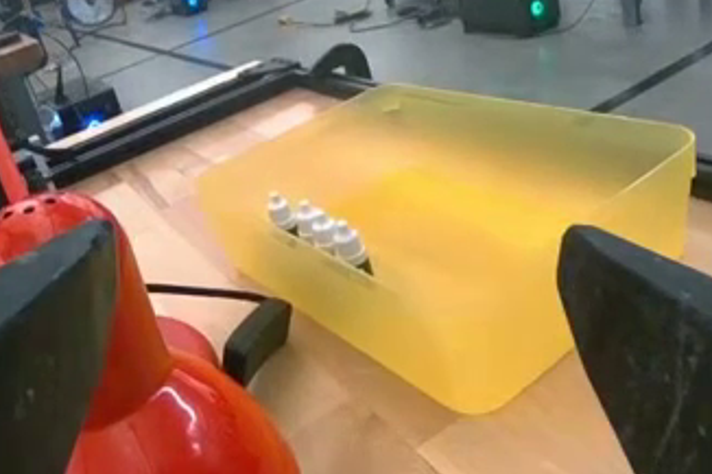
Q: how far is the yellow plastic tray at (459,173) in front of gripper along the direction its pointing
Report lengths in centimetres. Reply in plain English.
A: Measured along the approach axis, the fingertips are short of the yellow plastic tray at (459,173) by 38.0 centimetres.
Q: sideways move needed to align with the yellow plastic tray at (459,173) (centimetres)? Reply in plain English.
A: The lateral shift required before the jaws line up with the yellow plastic tray at (459,173) is 12.1 centimetres to the right.
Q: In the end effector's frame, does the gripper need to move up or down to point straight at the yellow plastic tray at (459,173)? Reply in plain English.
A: To aim directly at the yellow plastic tray at (459,173), the end effector must shift, in its own frame, down.
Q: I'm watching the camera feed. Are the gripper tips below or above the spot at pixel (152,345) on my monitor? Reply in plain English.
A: In the 2D image, the gripper tips are above the spot at pixel (152,345).
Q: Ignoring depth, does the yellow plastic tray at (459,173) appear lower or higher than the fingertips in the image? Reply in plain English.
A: In the image, the yellow plastic tray at (459,173) appears higher than the fingertips.
